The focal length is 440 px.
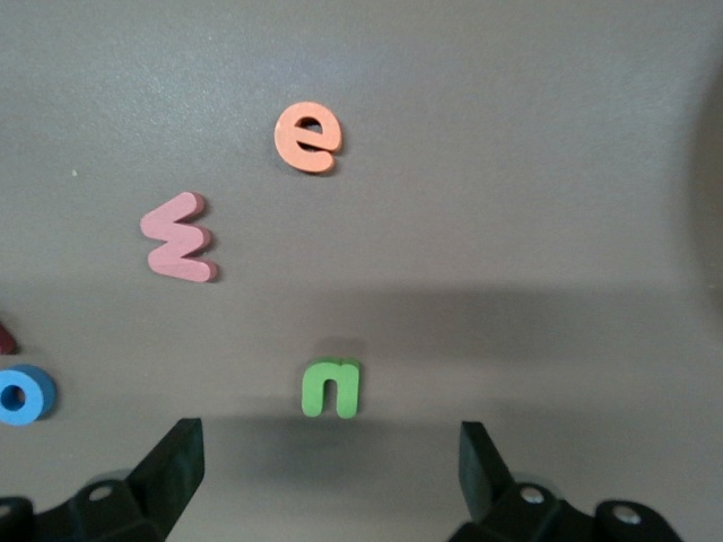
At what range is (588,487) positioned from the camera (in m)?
0.195

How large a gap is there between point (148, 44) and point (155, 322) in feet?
0.365

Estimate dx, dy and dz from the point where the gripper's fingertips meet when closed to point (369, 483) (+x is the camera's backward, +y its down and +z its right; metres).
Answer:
(-0.031, 0.035, 0.013)

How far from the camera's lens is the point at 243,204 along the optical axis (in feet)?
0.582

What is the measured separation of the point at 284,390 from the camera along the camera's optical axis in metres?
0.189

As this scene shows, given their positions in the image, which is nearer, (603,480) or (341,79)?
(341,79)

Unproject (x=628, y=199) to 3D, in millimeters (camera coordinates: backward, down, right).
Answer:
(-177, -30, 108)

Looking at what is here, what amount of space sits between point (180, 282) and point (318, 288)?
5.8 centimetres

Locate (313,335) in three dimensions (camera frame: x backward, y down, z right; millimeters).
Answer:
(-185, 27, -22)

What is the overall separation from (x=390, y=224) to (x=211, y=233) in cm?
7.3

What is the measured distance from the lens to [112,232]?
17.9 centimetres

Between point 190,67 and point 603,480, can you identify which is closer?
point 190,67

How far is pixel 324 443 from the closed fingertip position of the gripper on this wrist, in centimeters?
3.3

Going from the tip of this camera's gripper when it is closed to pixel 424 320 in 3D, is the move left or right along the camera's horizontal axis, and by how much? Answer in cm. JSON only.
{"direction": "right", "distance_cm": 3.6}

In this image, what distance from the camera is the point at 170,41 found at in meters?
0.169

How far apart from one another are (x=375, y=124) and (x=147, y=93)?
0.091 meters

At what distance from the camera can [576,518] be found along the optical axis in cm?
10.3

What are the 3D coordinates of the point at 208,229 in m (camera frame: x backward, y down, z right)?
(-0.179, -0.018, -0.064)

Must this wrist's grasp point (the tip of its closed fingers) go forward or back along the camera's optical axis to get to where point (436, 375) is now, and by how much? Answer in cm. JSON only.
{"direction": "forward", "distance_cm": 2.4}

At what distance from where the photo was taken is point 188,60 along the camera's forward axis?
0.170 metres

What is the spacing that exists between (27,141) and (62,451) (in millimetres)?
134

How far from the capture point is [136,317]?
184 mm

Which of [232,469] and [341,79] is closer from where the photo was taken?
[341,79]

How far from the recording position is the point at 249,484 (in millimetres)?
195
